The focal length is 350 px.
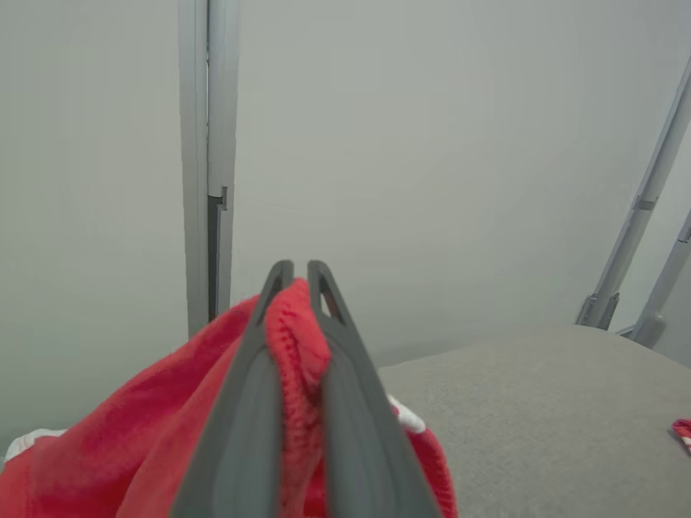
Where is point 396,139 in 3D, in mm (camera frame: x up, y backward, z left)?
(189, -562, -80)

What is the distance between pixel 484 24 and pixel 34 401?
872 millimetres

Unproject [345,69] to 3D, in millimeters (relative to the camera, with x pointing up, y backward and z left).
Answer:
(265, -483, -1)

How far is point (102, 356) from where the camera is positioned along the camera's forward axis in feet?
1.53

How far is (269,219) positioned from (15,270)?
1.060 ft

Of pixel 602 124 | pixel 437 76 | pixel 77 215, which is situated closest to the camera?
pixel 77 215

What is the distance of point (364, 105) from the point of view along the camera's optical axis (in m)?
0.52

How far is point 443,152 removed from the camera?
0.61m

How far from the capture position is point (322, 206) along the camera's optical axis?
54.7 centimetres

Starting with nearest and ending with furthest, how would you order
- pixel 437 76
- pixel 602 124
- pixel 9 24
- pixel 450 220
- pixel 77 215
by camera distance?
pixel 9 24 < pixel 77 215 < pixel 437 76 < pixel 450 220 < pixel 602 124

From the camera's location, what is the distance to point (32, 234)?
37.2cm

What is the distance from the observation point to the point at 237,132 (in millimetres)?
448

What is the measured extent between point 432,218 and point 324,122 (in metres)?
0.27

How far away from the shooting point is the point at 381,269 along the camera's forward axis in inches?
25.55

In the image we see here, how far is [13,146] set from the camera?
0.33m

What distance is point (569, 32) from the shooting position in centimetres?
63.4

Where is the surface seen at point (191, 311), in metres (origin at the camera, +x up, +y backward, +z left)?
(-0.079, -0.513, 0.231)

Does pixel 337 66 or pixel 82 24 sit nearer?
pixel 82 24

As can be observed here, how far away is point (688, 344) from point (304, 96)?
102.3 centimetres

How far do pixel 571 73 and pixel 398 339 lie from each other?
603 mm

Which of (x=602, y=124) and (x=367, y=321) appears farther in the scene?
(x=602, y=124)

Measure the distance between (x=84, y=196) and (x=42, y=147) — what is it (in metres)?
0.07

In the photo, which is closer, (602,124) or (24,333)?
(24,333)
